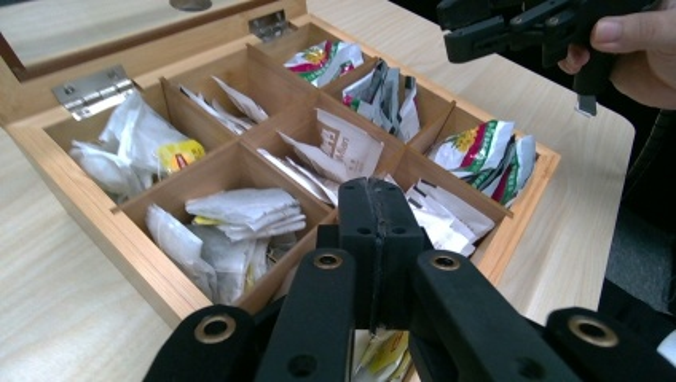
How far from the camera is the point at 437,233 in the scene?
19.9 cm

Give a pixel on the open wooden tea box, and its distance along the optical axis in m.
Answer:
[86,202], 0.152 m

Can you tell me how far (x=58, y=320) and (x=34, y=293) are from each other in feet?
0.077

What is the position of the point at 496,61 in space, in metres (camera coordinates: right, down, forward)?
(0.211, -0.173, 0.459)

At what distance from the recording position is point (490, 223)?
19.5 cm

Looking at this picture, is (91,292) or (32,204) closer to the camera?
(91,292)

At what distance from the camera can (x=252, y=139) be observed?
0.200m

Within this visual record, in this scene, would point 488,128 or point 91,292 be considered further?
point 488,128

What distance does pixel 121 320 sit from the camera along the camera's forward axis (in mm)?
192

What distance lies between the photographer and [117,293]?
20.1 centimetres

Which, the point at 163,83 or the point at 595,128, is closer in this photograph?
the point at 163,83

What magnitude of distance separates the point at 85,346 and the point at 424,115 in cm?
25.8

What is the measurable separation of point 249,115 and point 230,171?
0.184 ft

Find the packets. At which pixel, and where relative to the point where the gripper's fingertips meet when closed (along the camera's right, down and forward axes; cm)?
(239, 214), offset (-5.3, 0.3, 4.0)

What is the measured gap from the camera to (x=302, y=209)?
17.8 centimetres

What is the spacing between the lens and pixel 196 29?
0.229 meters

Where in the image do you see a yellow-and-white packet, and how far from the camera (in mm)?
(381, 355), 151 mm

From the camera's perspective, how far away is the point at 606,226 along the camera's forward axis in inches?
11.94

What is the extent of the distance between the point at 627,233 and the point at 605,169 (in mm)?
1042

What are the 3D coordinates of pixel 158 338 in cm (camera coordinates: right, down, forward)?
(-9.9, 8.2, 19.0)
